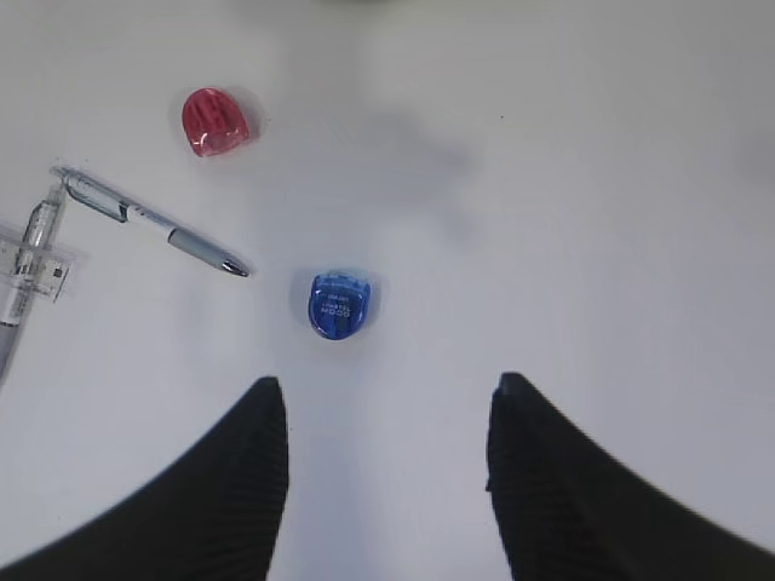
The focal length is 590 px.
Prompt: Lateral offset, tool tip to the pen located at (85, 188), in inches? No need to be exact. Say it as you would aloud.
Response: eight inches to the left

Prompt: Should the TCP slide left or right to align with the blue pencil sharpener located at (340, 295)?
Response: left

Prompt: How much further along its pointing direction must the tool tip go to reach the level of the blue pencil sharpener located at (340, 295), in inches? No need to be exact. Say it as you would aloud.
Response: nine inches

